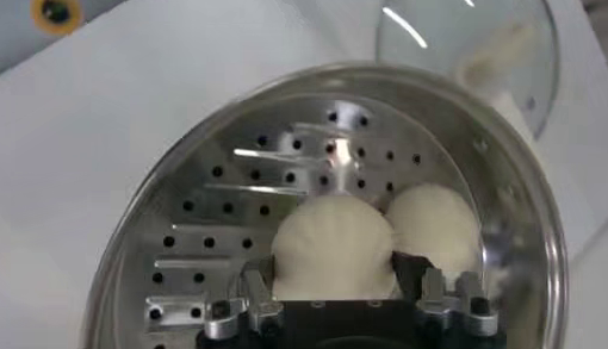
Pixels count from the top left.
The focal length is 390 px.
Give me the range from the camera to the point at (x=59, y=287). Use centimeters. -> Roughly 36 cm.
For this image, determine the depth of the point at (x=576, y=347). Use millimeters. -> Somewhere near 475 mm.
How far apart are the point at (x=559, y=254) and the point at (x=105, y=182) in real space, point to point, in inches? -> Best guess: 15 in.
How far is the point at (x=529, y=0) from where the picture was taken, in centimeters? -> Maybe 52 cm.
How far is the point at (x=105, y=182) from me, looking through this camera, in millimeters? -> Estimated at 367 mm.
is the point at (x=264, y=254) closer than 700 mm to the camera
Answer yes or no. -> Yes
